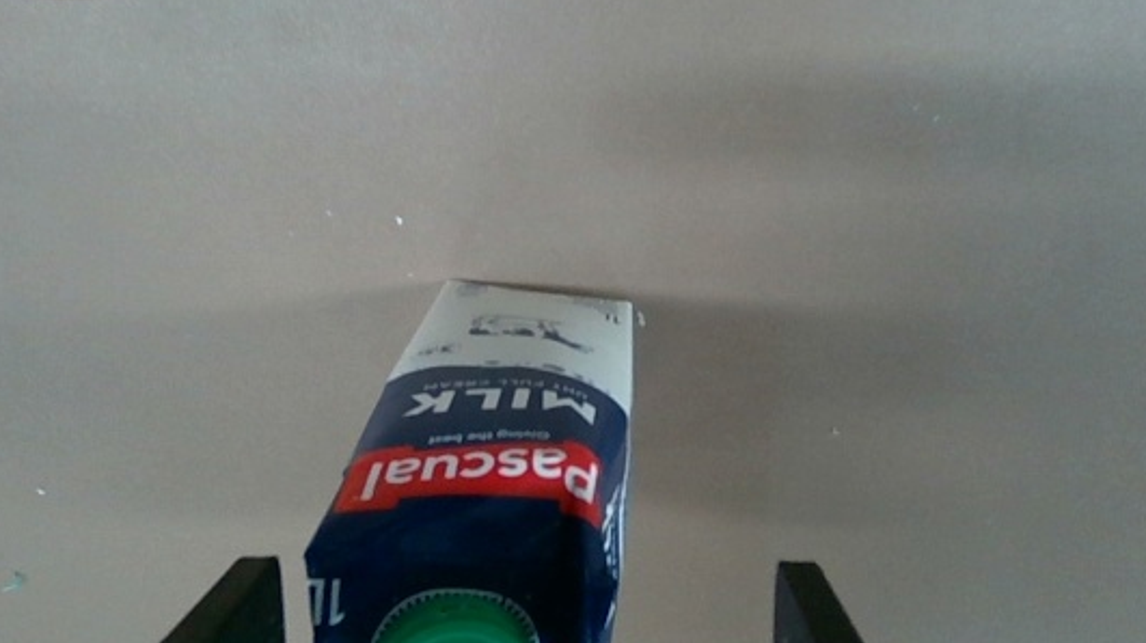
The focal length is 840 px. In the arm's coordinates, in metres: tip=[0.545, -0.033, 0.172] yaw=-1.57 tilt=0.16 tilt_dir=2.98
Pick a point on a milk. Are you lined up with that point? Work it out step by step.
Milk: at (490, 503)
Going straight down, the gripper lands at: (528, 610)
Gap right in the picture ≈ -0.008 m
Gap up in the picture ≈ 0.020 m
Picture right, in the arm's axes = (cos(yaw), sin(yaw)) = (cos(-1.57), sin(-1.57)) = (0.001, -1.000)
Picture up, in the arm's axes = (-sin(yaw), cos(yaw)) = (1.000, 0.001)
Move = gap right · picture right + gap up · picture up = -0.008 · (0.001, -1.000) + 0.020 · (1.000, 0.001) = (0.020, 0.008) m
New position = tip + move = (0.545, -0.033) + (0.020, 0.008) = (0.565, -0.025) m
Length of the move = √(0.020² + 0.008²) = 0.022 m
Lined up (within 0.02 m)? 0.022 ≥ 0.02, so no
